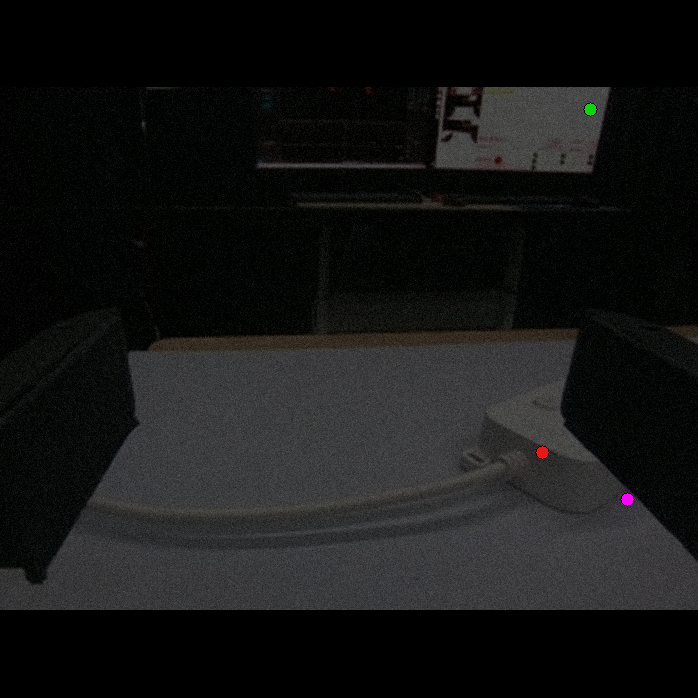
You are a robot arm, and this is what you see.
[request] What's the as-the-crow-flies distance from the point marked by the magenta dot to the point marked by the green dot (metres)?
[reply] About 1.91 meters.
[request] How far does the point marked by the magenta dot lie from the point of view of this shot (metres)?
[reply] Roughly 0.26 meters.
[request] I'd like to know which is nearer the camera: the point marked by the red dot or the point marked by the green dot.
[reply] Going with the point marked by the red dot.
